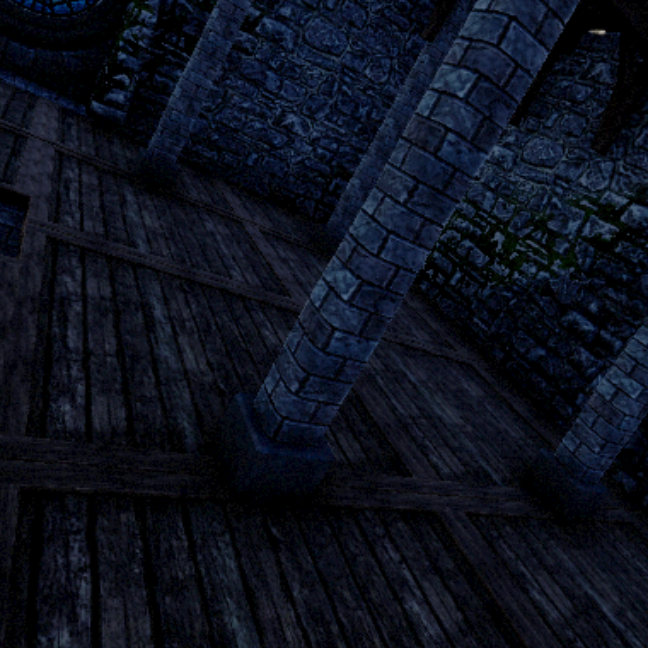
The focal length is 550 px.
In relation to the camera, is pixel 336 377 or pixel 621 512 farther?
pixel 621 512

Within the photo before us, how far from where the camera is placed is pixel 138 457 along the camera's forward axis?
323cm

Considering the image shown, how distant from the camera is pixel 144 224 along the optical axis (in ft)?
21.9

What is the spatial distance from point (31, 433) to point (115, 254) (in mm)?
2671

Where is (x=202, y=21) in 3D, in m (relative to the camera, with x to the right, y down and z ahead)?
(-2.20, -5.56, 9.74)

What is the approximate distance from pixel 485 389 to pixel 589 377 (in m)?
1.52

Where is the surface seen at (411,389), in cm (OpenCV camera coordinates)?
(101, 70, 614)

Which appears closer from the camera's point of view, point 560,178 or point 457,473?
point 457,473

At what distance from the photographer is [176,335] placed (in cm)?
472

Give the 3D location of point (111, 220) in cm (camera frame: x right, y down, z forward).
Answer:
(-229, -117, 623)

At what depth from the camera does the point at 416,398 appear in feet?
19.7

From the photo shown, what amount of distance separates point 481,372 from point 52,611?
658 centimetres

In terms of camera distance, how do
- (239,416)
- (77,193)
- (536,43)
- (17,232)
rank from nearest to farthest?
(536,43) < (239,416) < (17,232) < (77,193)

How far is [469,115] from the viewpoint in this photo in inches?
103

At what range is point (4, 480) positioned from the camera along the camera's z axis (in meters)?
2.72

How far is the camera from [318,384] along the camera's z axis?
3.18 metres

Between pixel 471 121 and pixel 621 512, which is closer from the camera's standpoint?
pixel 471 121

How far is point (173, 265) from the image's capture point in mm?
5874

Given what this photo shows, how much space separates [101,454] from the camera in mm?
3123

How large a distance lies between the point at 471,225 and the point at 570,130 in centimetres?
257

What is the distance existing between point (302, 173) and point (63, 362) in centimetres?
908

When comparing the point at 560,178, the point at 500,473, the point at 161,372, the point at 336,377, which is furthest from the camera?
the point at 560,178

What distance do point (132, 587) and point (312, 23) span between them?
10.6m
